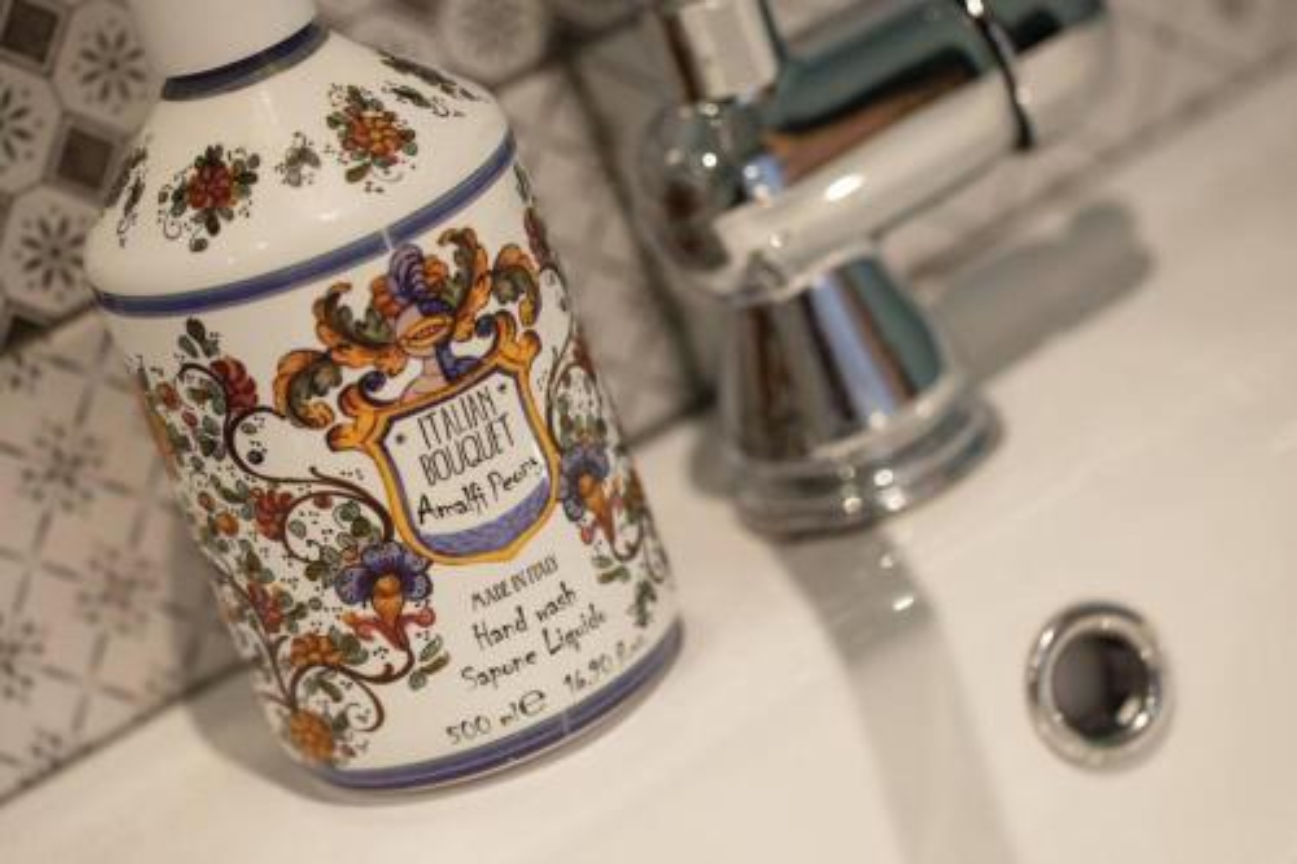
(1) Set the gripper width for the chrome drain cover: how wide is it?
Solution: 3.2 centimetres
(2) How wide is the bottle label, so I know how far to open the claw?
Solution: 7.4 centimetres
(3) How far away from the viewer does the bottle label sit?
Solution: 52.0 centimetres
